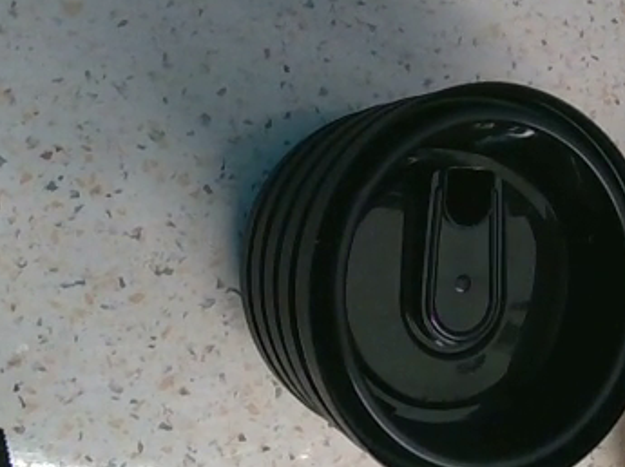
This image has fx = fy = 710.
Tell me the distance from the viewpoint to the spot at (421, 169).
Maybe 164 mm.

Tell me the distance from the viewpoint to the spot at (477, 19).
Maybe 221 mm.

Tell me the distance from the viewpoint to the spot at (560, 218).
Maybe 182 mm.

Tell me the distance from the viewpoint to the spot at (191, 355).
Maybe 202 mm.

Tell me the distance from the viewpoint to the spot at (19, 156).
Maybe 181 mm.

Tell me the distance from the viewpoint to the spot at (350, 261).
Maybe 166 mm.

